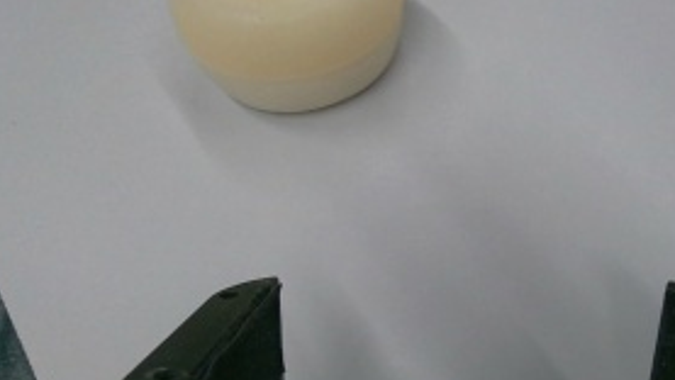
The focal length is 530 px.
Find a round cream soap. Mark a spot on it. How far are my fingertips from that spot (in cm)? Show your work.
Where the fingertips would meet: at (457, 301), depth ~ 11.2 cm
Round cream soap: at (288, 37), depth ~ 13.7 cm
Forward = object depth - fingertip depth = 13.7 - 11.2 = 2.5 cm
Right of the fingertips ~ -4.2 cm
Down from the fingertips ~ -6.7 cm
Distance = sqrt(forward**2 + right**2 + down**2) = sqrt(2.5**2 + (-4.2)**2 + (-6.7)**2) = 8.3 cm
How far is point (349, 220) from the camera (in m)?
0.144
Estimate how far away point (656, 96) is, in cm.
15.7
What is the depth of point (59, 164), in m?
0.158
